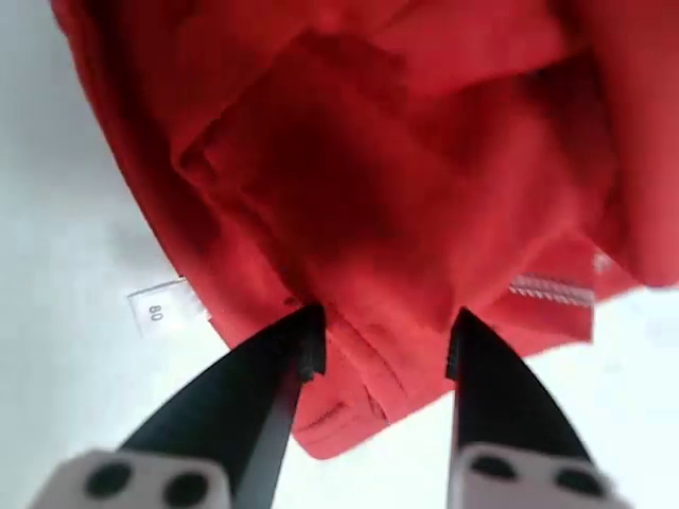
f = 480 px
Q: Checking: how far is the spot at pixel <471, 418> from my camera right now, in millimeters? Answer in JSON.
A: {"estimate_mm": 88}
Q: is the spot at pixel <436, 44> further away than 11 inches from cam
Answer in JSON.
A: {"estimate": false}
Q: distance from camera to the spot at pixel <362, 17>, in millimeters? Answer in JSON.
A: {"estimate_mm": 112}
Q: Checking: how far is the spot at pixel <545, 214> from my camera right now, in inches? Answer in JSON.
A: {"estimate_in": 5.1}
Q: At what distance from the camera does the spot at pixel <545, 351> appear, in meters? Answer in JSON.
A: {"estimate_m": 0.155}
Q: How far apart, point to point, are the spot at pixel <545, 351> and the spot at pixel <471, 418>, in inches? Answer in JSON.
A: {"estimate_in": 3.1}
